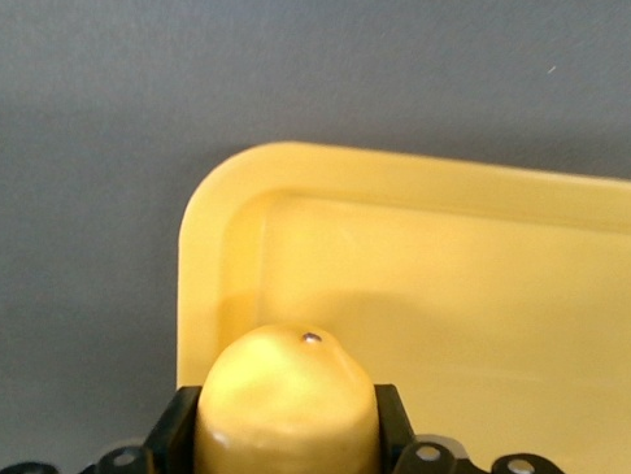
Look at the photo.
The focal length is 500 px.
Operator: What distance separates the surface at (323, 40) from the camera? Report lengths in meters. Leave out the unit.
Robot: 0.171
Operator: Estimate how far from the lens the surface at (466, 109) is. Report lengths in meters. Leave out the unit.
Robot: 0.177
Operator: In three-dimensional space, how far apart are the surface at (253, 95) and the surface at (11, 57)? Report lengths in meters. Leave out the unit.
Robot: 0.086
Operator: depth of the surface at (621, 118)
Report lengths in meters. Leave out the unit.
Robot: 0.176
